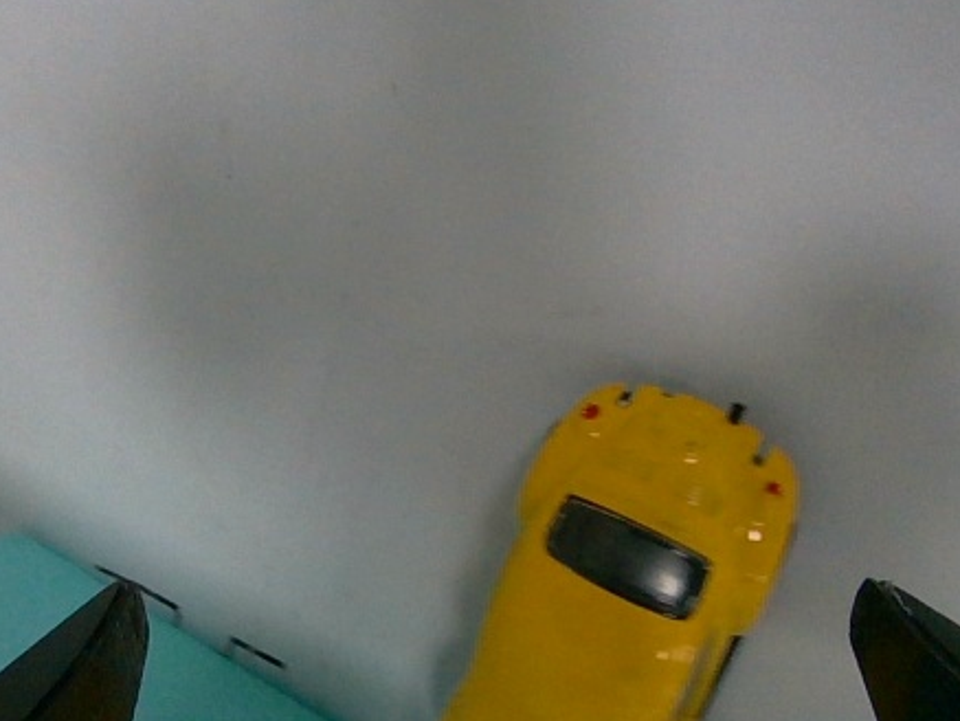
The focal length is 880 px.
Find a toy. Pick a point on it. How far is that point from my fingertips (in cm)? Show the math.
Where the fingertips would meet: pixel (482, 588), depth ≈ 10.2 cm
Toy: pixel (657, 502), depth ≈ 14.2 cm
Forward = object depth - fingertip depth = 14.2 - 10.2 = 4.0 cm
Right of the fingertips ≈ 3.2 cm
Down from the fingertips ≈ -0.5 cm
Distance = sqrt(forward^2 + right^2 + down^2) = sqrt(4.0^2 + 3.2^2 + (-0.5)^2) = 5.1 cm
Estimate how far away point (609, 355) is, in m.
0.175
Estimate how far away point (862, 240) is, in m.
0.149
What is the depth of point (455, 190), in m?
0.184
